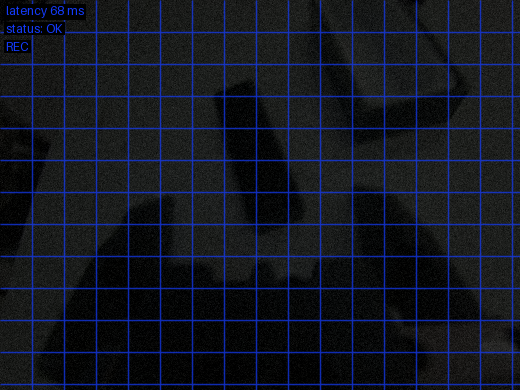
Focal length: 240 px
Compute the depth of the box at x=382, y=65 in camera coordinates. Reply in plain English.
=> I'd estimate 5.7 inches.
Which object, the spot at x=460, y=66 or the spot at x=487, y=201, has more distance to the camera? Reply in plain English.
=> The spot at x=460, y=66 is further.
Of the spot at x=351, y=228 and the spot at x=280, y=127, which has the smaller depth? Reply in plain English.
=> Looks like the spot at x=351, y=228.
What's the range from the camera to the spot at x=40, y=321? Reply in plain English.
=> The depth is 4.8 inches.
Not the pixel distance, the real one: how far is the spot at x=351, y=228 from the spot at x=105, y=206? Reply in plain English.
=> I'd say 5.5 inches.
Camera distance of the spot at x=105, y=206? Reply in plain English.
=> The camera is 5.6 inches from the spot at x=105, y=206.
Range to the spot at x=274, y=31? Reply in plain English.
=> It's about 7.1 inches away.
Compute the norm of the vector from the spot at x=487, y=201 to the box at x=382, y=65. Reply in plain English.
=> I'd say 3.8 inches.
